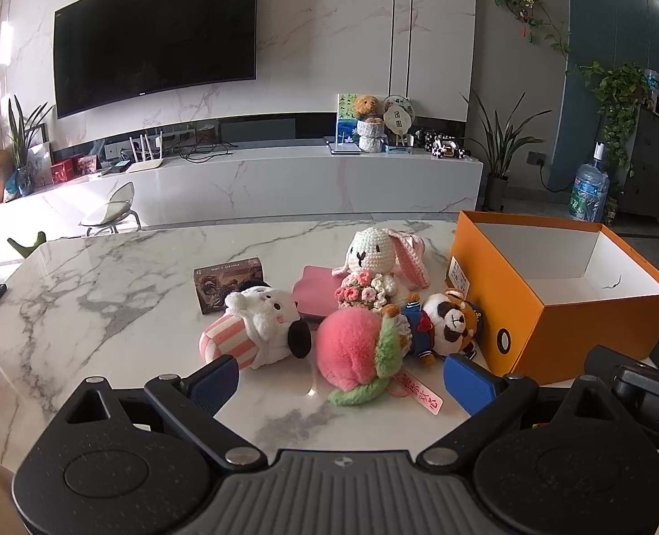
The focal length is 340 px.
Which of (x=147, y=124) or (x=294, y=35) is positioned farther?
(x=147, y=124)

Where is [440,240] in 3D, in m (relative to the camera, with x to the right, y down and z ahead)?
(0.211, -0.052, 0.615)

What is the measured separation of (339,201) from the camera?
1.708 m

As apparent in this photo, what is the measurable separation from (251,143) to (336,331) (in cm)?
170.4

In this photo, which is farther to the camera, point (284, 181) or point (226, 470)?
point (284, 181)

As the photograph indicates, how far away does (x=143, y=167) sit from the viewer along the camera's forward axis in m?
1.516

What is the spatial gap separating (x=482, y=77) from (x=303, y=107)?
110.2 cm

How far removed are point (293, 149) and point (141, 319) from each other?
4.890 feet

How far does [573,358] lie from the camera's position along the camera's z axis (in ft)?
0.964

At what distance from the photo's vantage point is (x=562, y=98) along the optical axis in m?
1.706

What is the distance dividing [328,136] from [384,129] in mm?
333

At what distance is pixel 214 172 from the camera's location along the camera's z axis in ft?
5.082

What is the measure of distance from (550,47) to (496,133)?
0.800 m

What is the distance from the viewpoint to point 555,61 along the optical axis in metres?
1.562

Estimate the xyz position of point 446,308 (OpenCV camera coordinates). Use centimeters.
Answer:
(12.5, 4.4, 34.4)

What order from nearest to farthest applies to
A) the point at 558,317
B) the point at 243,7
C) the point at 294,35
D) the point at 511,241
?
the point at 558,317
the point at 511,241
the point at 243,7
the point at 294,35

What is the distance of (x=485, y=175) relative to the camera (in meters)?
1.912

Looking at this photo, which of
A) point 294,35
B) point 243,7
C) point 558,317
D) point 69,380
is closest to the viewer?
point 558,317

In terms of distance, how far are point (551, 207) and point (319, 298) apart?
2.326 metres

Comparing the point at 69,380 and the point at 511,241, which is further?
the point at 511,241

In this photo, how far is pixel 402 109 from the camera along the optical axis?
1662 millimetres

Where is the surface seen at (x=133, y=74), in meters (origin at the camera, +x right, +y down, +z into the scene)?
(-1.030, -1.014, 1.321)

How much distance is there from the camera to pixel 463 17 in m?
1.427
